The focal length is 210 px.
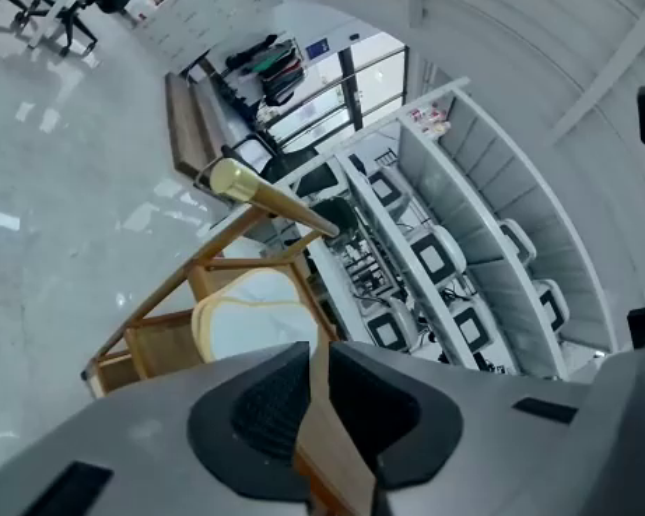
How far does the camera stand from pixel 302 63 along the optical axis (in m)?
2.92

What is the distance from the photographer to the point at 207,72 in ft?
7.66

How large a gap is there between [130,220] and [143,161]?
1.667 ft

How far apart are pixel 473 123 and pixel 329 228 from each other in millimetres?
1318

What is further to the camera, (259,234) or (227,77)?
(227,77)

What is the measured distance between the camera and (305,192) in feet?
5.00

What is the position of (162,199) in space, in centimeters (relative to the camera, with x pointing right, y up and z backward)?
(-95.5, 33.8, -104.9)

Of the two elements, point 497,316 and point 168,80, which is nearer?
point 497,316

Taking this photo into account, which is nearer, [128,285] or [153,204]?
[128,285]

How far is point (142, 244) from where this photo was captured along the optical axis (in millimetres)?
806

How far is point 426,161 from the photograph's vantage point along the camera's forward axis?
111.7 cm

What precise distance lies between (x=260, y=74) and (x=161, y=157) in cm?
269.9

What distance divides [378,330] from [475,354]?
629 millimetres

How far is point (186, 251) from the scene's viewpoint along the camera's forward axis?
1074 mm

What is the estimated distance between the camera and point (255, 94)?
308.4cm

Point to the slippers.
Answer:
(258, 318)

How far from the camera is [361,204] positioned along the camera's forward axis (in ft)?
4.75

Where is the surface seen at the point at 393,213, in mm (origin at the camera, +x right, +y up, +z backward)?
(432, 266, -1226)
